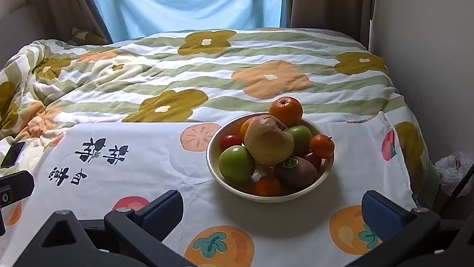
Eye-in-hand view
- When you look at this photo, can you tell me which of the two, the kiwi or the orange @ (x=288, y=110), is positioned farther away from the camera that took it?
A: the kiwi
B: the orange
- B: the orange
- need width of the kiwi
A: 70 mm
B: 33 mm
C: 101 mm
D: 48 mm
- D: 48 mm
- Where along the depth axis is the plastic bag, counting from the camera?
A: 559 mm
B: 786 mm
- B: 786 mm
